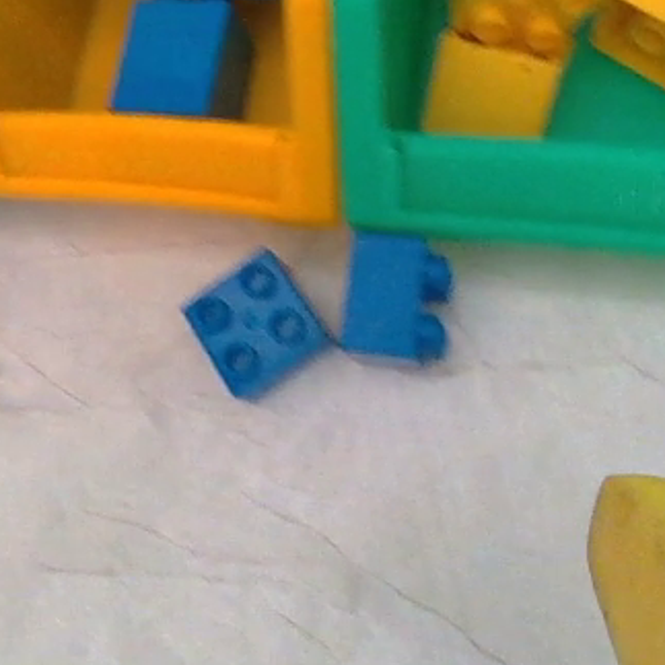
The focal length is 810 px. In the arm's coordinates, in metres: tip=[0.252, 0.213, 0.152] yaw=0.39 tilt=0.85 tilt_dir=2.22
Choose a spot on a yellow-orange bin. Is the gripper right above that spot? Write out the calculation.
Yellow-orange bin: at (155, 167)
Where the gripper would land: (415, 516)
Error right in the image ≈ -0.060 m
Error up in the image ≈ 0.093 m
Image right, in the arm's axes = (cos(yaw), sin(yaw)) = (cos(0.39), sin(0.39)) = (0.925, 0.380)
Image up, in the arm's axes = (-sin(yaw), cos(yaw)) = (-0.380, 0.925)
Move = error right × image right + error up × image up = -0.060 × (0.925, 0.380) + 0.093 × (-0.380, 0.925) = (-0.091, 0.063) m
Goal = tip + move = (0.252, 0.213) + (-0.091, 0.063) = (0.161, 0.276) m
Length of the move = √((-0.091)² + 0.063²) = 0.111 m
Lined up (within 0.02 m)? 0.111 ≥ 0.02, so no
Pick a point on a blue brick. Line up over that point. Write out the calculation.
Blue brick: at (254, 322)
Where the gripper would land: (415, 516)
Error right in the image ≈ -0.038 m
Error up in the image ≈ 0.052 m
Image right, in the arm's axes = (cos(yaw), sin(yaw)) = (cos(0.39), sin(0.39)) = (0.925, 0.380)
Image up, in the arm's axes = (-sin(yaw), cos(yaw)) = (-0.380, 0.925)
Move = error right × image right + error up × image up = -0.038 × (0.925, 0.380) + 0.052 × (-0.380, 0.925) = (-0.055, 0.034) m
Goal = tip + move = (0.252, 0.213) + (-0.055, 0.034) = (0.197, 0.247) m
Length of the move = √((-0.055)² + 0.034²) = 0.065 m
Lined up already (within 0.02 m)? 0.065 ≥ 0.02, so no
